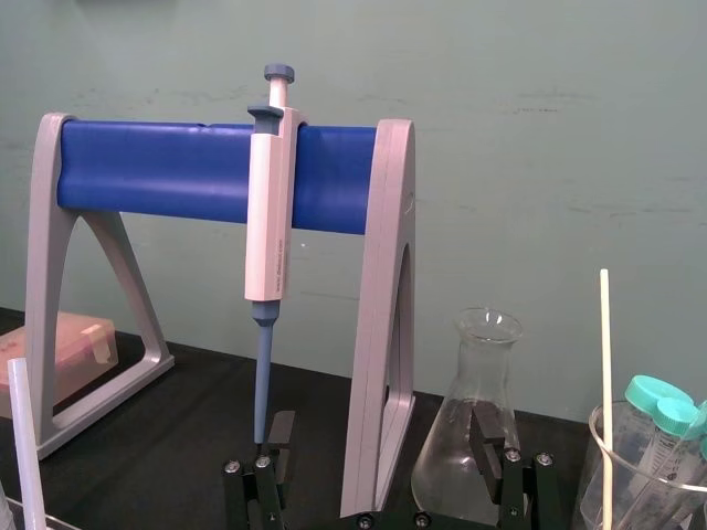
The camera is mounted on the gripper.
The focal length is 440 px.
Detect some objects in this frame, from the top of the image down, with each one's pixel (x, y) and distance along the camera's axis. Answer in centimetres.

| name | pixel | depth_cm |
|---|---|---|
| white pipette | [274, 136] | 25.7 |
| blue pipette stand | [349, 180] | 27.6 |
| pink plastic box | [86, 348] | 45.7 |
| white plastic stick | [21, 411] | 17.7 |
| glass beaker | [446, 479] | 28.9 |
| glass beaker | [630, 481] | 24.2 |

